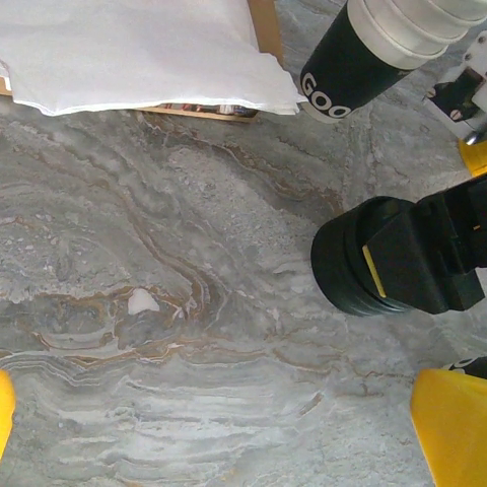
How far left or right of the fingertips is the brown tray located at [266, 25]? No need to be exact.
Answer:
Approximately 5cm to the right.
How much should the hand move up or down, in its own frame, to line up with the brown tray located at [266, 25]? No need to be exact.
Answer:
It's 9cm up in the gripper's frame.
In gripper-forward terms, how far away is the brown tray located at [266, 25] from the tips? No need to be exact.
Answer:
32cm forward.
